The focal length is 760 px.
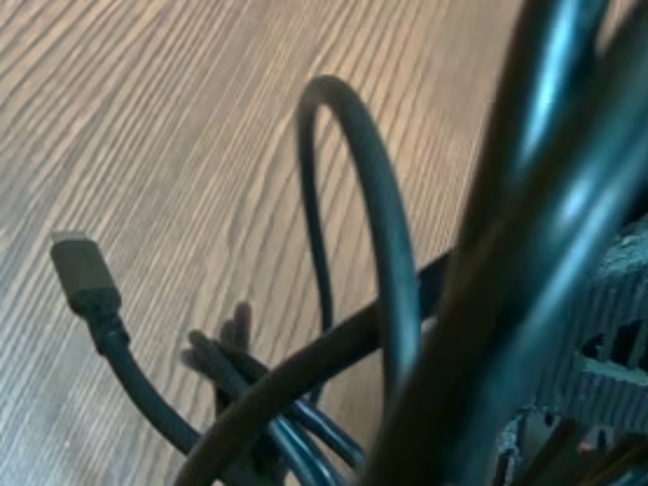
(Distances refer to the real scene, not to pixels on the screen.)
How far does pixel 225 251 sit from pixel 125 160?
0.073 meters

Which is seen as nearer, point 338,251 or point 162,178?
point 162,178

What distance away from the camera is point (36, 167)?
0.400 m

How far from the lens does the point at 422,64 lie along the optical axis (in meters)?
0.553

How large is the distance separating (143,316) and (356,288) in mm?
128

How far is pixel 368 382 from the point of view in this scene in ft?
1.407

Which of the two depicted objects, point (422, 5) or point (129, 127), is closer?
point (129, 127)

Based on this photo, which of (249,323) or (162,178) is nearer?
(249,323)

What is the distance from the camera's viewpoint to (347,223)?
0.468 m

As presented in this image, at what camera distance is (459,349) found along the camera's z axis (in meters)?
0.067

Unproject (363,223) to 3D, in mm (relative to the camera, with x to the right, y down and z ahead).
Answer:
(25, -12, 472)

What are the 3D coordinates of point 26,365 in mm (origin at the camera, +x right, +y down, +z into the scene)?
(-139, 58, 357)

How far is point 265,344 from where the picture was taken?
1.353 feet

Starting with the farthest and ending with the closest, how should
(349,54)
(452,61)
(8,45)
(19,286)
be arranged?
(452,61) → (349,54) → (8,45) → (19,286)

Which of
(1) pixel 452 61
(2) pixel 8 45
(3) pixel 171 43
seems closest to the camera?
(2) pixel 8 45

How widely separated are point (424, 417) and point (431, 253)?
422 millimetres

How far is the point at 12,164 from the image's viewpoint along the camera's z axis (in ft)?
1.298

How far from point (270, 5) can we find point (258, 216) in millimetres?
157

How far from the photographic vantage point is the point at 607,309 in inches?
3.74

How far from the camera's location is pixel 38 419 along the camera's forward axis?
0.349 metres

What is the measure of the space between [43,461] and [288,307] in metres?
0.152

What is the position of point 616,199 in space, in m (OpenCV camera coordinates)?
(0.027, -0.004, 0.069)
